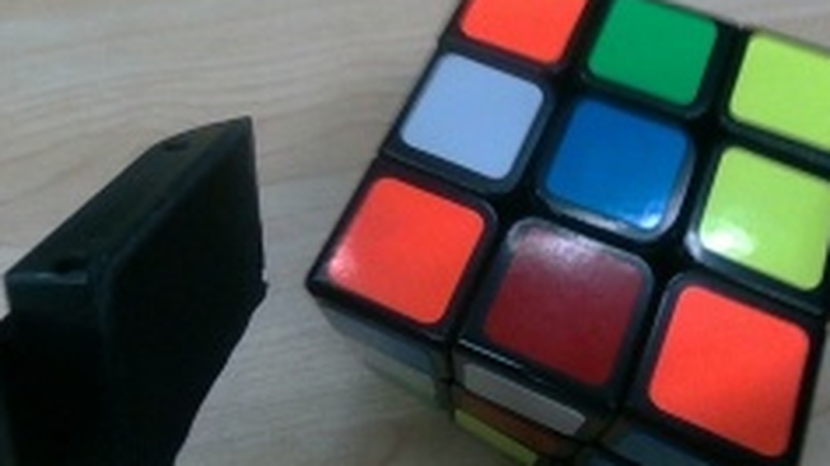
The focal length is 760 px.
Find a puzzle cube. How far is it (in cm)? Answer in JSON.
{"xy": [576, 268], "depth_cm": 7.9}
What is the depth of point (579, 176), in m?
0.084
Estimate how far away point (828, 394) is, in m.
0.133
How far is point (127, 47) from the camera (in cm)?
17.2
